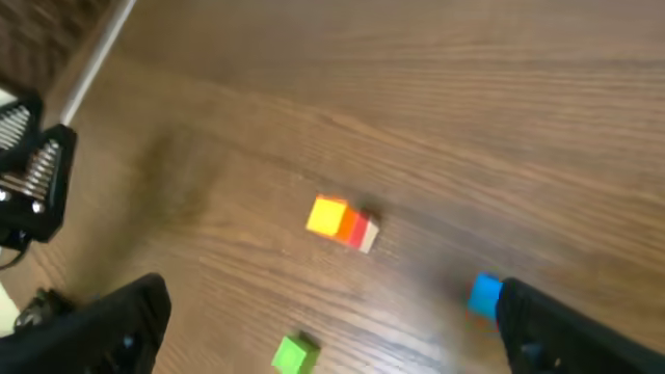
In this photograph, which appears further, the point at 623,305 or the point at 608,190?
the point at 608,190

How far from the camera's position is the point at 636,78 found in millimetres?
276

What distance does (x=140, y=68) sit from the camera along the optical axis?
1.973ft

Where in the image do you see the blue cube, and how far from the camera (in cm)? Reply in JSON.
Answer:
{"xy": [485, 294], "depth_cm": 24.1}

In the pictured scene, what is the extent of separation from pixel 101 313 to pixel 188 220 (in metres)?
0.368

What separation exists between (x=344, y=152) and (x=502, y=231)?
0.557ft

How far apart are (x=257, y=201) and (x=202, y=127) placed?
0.164m

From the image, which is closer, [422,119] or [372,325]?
[372,325]

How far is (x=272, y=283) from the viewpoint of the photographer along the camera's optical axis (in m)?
0.343

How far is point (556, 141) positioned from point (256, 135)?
1.043ft

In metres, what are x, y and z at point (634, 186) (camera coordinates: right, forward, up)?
(0.225, 0.251, 0.003)

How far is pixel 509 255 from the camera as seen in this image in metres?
0.267

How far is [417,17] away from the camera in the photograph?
0.390m

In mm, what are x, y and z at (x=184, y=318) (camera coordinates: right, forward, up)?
(-161, 372, -141)

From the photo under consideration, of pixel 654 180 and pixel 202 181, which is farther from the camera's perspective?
pixel 202 181

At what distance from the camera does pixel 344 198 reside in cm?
34.4

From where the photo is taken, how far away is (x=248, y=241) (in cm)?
37.3

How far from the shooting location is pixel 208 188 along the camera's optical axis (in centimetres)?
42.7
